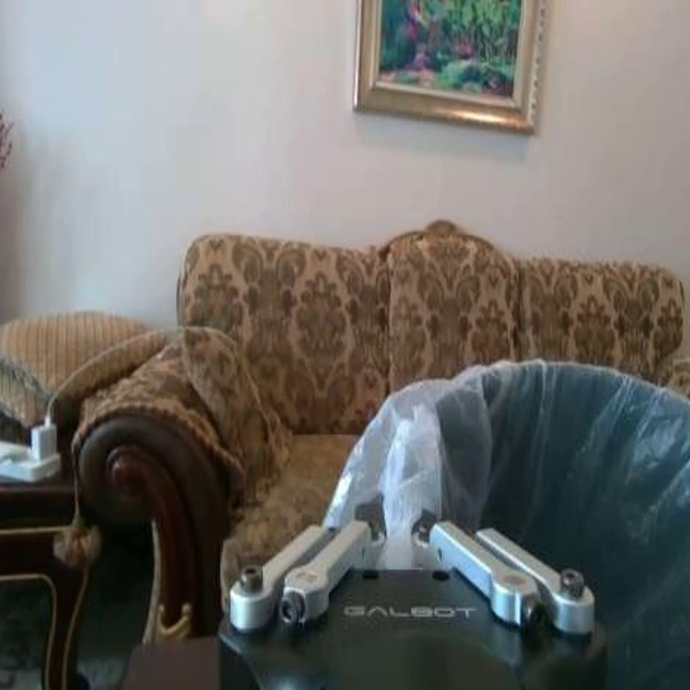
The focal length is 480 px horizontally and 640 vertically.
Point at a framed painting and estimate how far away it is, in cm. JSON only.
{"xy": [438, 59], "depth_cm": 200.2}
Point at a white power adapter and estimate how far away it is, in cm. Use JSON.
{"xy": [35, 463], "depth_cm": 115.4}
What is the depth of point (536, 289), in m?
1.92
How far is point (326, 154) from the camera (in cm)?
198.1
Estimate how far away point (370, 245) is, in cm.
205.5
